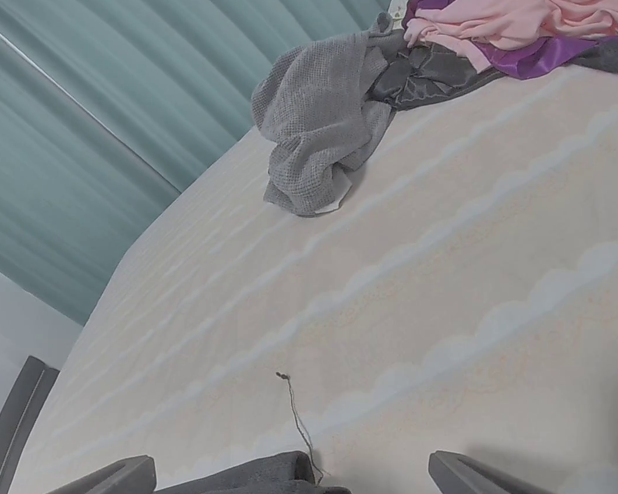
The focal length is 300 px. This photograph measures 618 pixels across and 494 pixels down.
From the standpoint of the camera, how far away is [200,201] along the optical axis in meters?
0.791

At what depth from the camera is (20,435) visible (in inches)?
48.66

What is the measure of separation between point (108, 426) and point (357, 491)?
347mm

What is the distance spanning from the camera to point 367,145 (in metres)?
0.324

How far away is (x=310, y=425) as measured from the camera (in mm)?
140

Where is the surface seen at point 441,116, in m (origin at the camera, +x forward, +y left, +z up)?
(0.285, -0.129, 0.131)

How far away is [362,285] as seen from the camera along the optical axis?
0.191 meters

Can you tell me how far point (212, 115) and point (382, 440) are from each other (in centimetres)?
153.7

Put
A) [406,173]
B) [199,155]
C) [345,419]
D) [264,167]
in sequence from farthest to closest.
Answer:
[199,155], [264,167], [406,173], [345,419]

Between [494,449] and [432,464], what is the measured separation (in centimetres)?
2.8

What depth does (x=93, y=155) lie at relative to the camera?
139.9 cm

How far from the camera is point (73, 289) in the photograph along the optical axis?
1882 mm

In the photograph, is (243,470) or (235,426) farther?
(235,426)

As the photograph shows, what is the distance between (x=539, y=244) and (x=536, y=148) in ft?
0.285

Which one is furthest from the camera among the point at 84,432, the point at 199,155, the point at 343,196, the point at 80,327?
the point at 80,327

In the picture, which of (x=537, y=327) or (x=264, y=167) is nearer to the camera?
(x=537, y=327)

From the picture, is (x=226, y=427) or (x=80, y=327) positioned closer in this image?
(x=226, y=427)

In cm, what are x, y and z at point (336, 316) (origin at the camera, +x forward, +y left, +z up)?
(18.6, -1.8, -4.3)

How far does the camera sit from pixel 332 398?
0.477 ft

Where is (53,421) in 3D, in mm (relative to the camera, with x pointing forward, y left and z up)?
(474, 590, -373)

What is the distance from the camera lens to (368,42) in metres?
0.336

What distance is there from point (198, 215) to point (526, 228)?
658 mm

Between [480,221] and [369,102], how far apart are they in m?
0.245
